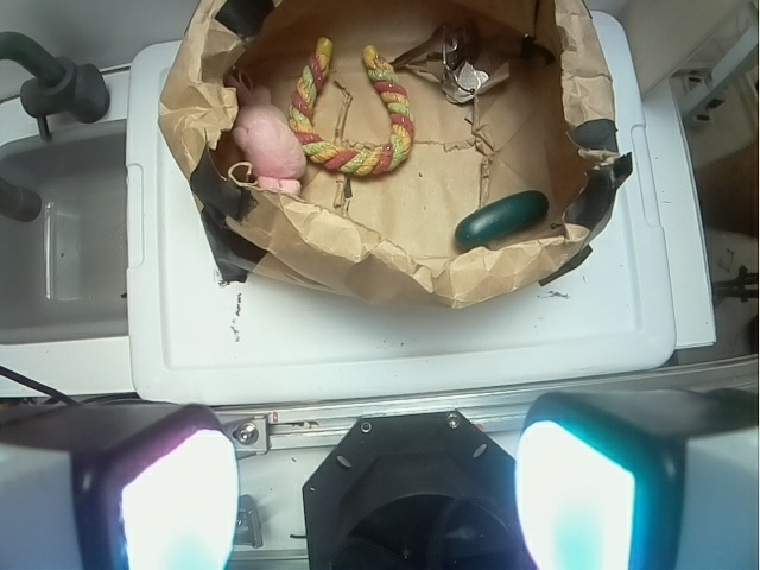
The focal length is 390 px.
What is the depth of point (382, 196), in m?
0.298
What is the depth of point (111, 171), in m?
0.348
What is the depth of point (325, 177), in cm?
29.5
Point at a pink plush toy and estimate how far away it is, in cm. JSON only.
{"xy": [263, 133], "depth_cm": 25.8}
